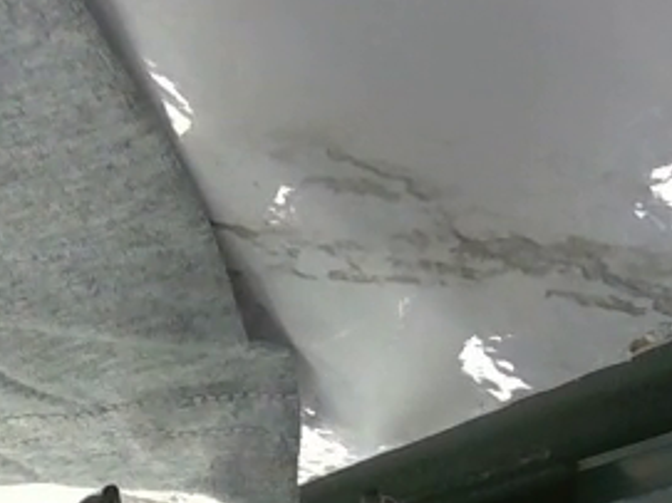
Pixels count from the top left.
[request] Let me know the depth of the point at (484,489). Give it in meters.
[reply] About 0.178 m
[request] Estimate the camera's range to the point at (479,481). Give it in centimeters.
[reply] About 17.8 cm
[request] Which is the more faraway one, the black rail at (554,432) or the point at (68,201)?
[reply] The black rail at (554,432)
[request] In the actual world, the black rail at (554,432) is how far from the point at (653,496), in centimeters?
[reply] About 1.9 cm
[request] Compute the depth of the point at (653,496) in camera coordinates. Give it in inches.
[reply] About 6.1 in
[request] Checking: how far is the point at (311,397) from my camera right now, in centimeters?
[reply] About 14.1 cm
